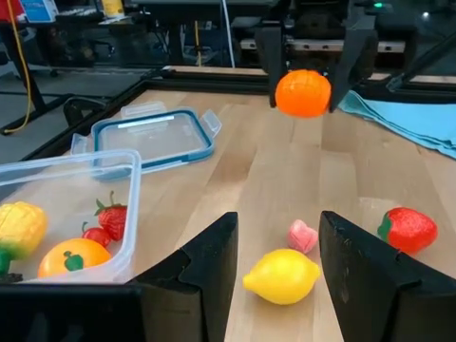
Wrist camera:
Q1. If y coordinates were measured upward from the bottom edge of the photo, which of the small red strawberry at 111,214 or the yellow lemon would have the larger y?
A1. the small red strawberry

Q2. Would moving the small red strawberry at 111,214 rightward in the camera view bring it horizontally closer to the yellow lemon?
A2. yes

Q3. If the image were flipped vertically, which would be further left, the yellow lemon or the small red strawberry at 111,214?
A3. the small red strawberry

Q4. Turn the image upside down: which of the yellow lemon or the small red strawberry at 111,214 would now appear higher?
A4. the yellow lemon

